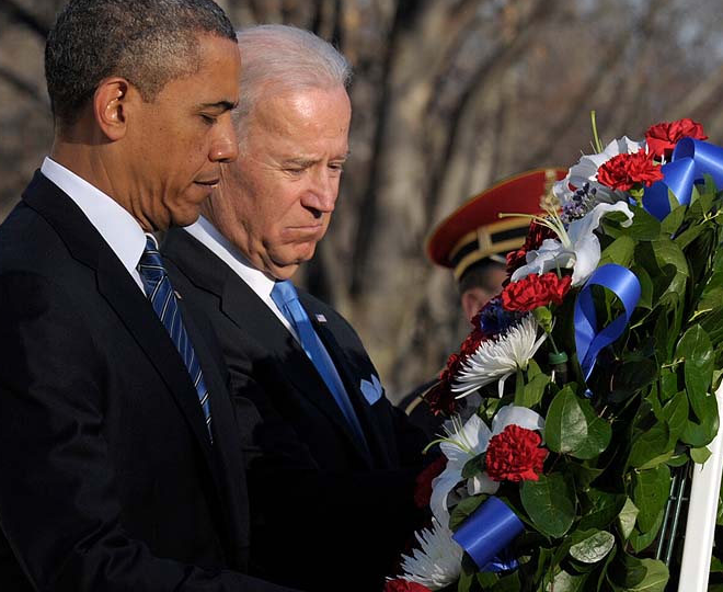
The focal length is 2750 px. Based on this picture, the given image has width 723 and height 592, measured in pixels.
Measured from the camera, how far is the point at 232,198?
6.50m

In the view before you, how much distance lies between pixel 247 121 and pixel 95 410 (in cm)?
211

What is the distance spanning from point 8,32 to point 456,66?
13.8 feet

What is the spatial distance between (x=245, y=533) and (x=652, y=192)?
1085 millimetres

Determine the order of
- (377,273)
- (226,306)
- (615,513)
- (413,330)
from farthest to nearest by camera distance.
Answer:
1. (413,330)
2. (377,273)
3. (226,306)
4. (615,513)

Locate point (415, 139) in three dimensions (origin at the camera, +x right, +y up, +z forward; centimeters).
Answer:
(37, 105, 1856)

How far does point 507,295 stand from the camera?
445 centimetres

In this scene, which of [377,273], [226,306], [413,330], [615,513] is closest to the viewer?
[615,513]

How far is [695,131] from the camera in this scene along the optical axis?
16.5 feet

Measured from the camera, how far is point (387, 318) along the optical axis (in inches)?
725

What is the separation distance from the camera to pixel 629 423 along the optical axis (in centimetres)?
433

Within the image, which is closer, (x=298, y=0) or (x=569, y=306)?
(x=569, y=306)

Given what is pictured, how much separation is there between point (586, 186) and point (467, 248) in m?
4.25

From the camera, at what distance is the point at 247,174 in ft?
21.2

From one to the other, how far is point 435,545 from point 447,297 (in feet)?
65.1

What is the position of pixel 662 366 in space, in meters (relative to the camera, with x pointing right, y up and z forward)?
(0.48, -0.11, 4.38)

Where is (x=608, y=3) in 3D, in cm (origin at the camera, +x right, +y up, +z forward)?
(247, 292, 2753)

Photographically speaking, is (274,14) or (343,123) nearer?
(343,123)

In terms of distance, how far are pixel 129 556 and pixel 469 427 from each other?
0.59 metres

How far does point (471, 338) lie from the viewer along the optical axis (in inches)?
187

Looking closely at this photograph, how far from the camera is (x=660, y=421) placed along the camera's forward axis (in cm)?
432

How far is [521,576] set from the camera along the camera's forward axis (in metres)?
4.32
